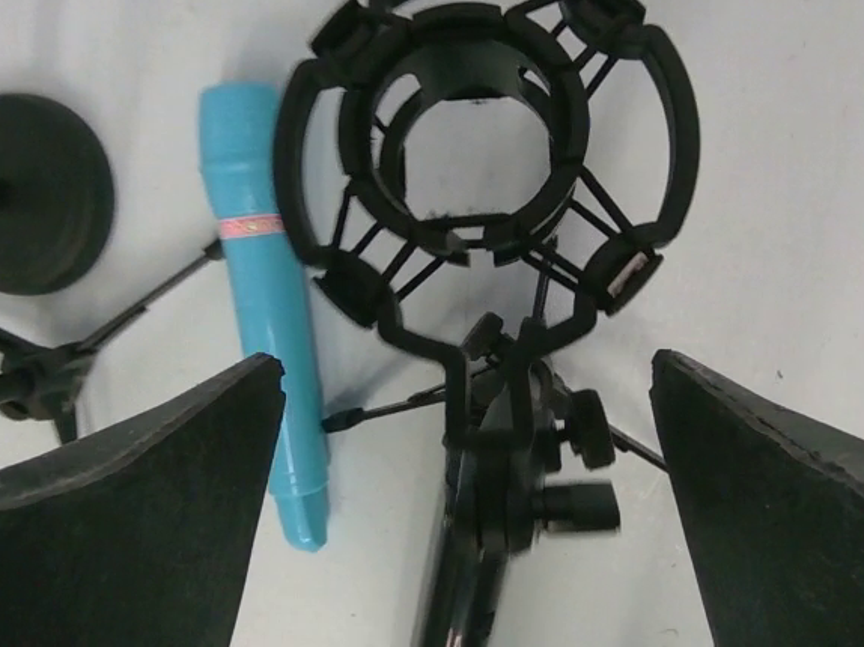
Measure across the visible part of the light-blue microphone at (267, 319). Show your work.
Real span ~ 23.2 cm
Opposite edges: (231, 82), (303, 548)
Span in the image = sqrt((303 - 231)**2 + (548 - 82)**2) = 472 px
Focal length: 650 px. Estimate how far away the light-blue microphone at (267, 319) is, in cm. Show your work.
Depth = focal length * real span / span in the image = 650 * 23.2 / 472 = 31.9 cm
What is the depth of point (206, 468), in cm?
10.5
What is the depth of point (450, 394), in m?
0.14
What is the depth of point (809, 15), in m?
0.29
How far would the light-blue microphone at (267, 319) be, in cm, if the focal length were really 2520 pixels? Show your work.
Depth = focal length * real span / span in the image = 2520 * 23.2 / 472 = 123.9 cm
